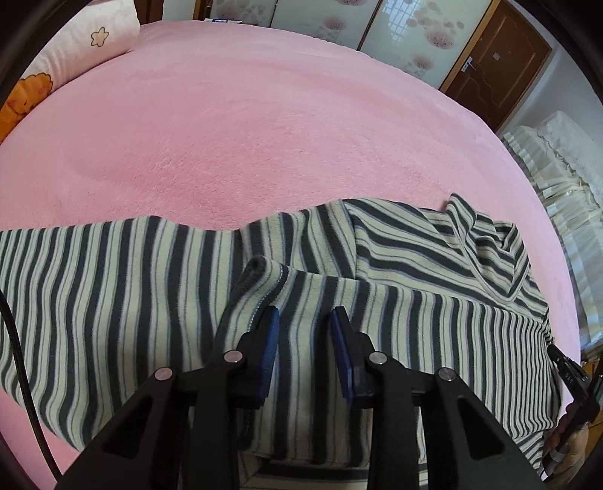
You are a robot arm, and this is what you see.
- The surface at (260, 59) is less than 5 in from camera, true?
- Nope.
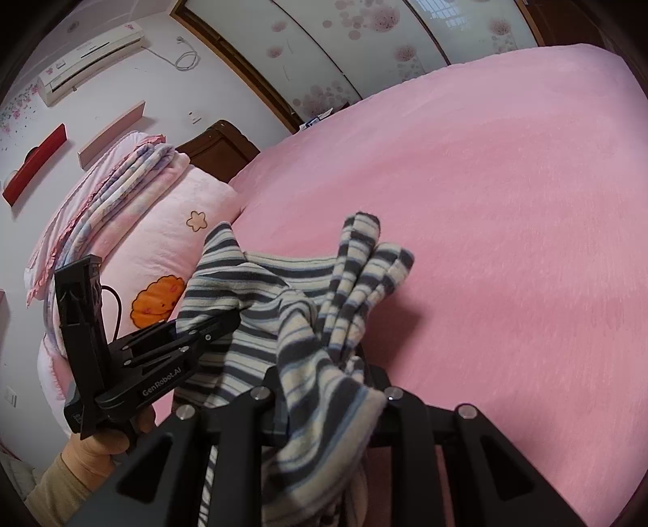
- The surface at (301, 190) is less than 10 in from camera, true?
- Nope.
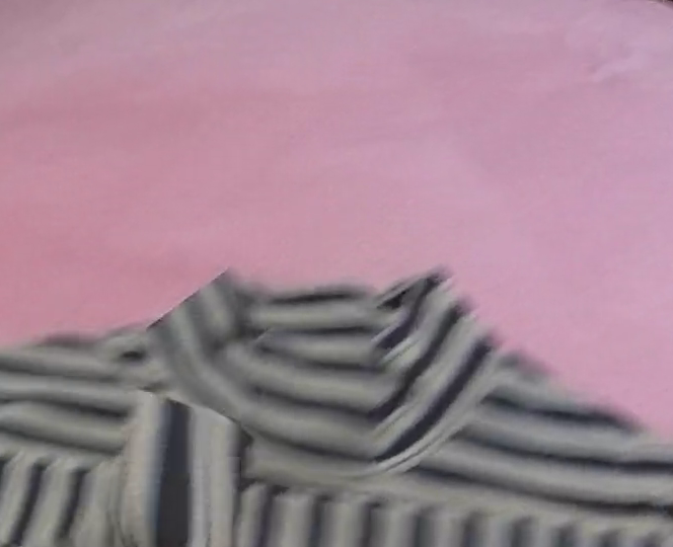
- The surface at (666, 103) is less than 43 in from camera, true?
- Yep.
